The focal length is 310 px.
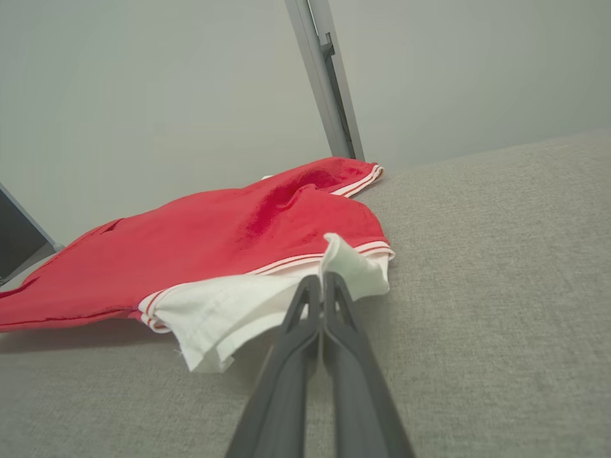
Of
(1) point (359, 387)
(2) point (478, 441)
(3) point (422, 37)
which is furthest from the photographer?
(3) point (422, 37)

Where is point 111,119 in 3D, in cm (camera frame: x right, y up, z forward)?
(-45.6, 25.6, 76.8)

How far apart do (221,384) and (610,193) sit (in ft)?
0.914

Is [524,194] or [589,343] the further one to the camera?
[524,194]

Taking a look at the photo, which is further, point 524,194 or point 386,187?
point 386,187

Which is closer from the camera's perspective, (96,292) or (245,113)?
(96,292)

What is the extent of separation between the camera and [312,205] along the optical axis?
0.847 ft

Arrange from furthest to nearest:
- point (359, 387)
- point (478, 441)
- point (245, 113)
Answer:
point (245, 113)
point (478, 441)
point (359, 387)

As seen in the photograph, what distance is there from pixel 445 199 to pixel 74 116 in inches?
34.89

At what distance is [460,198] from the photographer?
25.5 cm

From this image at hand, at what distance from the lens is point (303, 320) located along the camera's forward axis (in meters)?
0.083

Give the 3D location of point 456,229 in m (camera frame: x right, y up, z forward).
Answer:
(0.106, -0.001, 0.220)

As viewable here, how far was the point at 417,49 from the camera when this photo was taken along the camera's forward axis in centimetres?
55.0

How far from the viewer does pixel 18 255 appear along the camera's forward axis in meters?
1.656

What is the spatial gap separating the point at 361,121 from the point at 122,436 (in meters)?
0.614

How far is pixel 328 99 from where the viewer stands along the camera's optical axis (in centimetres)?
64.5

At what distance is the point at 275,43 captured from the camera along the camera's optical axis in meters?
0.607

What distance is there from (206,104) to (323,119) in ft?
0.830

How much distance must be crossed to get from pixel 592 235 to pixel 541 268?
0.142 ft

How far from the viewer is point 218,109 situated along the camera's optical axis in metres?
0.699

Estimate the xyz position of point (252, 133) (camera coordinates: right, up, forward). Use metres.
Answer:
(-0.116, 0.208, 0.713)

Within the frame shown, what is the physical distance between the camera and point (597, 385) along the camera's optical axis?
112 mm

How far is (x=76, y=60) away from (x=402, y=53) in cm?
68.0
